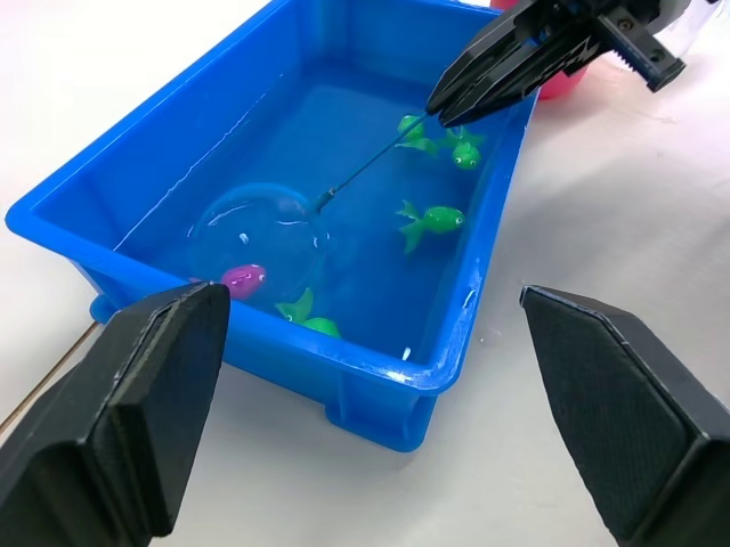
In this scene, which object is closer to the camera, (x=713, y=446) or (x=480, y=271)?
(x=713, y=446)

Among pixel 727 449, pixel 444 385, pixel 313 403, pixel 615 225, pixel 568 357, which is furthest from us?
pixel 615 225

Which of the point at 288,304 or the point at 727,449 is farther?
the point at 288,304

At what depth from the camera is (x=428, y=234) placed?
0.822 feet

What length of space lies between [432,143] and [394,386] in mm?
198

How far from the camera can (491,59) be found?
0.694 feet

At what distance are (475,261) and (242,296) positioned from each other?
108 millimetres

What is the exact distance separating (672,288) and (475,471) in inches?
6.85

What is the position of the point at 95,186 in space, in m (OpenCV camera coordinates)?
(-0.119, -0.039, 0.198)

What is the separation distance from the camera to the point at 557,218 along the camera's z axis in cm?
29.4

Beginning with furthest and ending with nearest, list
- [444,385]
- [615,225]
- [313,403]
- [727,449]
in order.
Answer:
[615,225]
[313,403]
[444,385]
[727,449]

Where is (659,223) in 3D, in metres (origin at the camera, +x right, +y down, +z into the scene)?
(0.200, -0.033, 0.298)

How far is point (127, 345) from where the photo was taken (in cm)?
6.4

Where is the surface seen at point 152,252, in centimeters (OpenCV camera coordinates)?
(-10.9, -1.1, 23.0)

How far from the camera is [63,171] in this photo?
18.7 cm

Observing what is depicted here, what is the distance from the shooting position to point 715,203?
310 mm

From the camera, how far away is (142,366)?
6.1cm

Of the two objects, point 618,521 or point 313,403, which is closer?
point 618,521

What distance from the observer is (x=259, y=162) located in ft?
0.91

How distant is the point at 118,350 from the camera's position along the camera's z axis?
0.207ft

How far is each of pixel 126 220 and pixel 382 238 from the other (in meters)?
0.13

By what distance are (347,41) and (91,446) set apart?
1.109ft
